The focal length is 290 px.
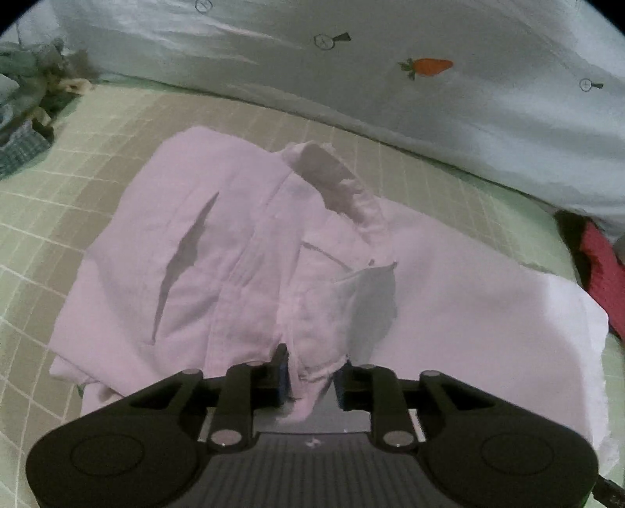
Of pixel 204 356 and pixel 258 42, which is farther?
pixel 258 42

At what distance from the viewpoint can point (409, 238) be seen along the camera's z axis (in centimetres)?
28.7

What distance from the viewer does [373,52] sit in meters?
0.28

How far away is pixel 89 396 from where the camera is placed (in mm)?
113

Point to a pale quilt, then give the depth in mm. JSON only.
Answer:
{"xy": [391, 78], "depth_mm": 313}

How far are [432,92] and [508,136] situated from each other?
0.460ft

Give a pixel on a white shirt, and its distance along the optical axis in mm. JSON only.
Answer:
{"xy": [234, 254], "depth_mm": 157}

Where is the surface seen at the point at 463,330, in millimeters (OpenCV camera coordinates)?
(149, 50, 257)

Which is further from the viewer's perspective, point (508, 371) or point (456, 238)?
point (456, 238)

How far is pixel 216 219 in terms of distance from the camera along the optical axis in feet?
0.52

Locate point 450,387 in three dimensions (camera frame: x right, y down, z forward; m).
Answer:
(0.044, 0.035, 0.081)

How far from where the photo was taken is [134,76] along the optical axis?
0.36 m

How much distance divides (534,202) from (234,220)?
657 mm

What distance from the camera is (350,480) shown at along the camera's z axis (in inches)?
1.81

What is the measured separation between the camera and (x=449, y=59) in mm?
263

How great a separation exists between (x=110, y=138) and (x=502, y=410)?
0.46m

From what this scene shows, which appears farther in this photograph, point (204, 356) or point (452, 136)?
point (452, 136)

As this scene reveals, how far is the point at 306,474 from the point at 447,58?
42.6 centimetres

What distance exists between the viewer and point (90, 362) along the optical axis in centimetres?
11.7
